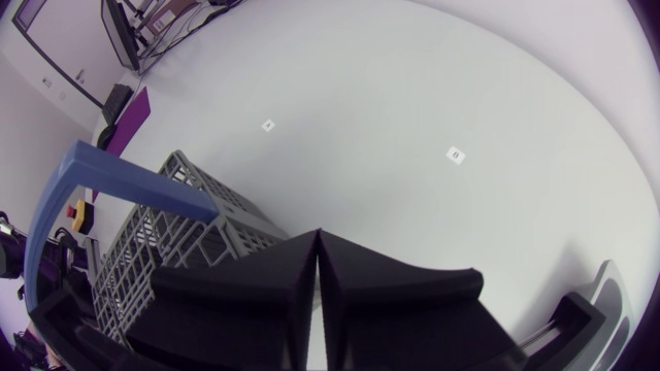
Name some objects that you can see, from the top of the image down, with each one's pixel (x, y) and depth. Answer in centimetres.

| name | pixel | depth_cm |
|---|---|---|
| purple mat | [138, 109] | 52.8 |
| small white marker tag | [455, 155] | 21.4 |

